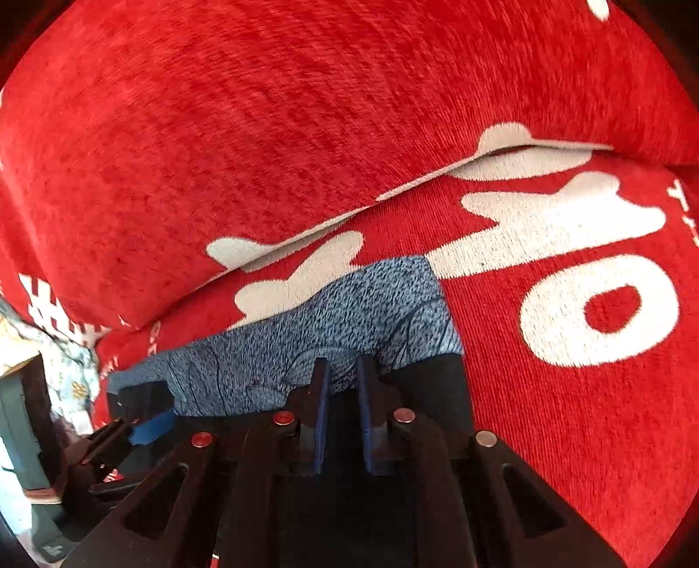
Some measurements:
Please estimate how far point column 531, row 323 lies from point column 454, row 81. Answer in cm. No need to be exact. ~12 centimetres
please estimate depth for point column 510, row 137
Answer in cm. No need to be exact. ~12 centimetres
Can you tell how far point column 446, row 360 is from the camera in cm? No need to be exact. ~11 centimetres
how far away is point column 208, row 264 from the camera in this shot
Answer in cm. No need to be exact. ~19 centimetres
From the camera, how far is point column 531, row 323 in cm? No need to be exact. ~11 centimetres
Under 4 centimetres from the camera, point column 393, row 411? nope
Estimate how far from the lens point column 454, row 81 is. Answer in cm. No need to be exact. ~8 centimetres
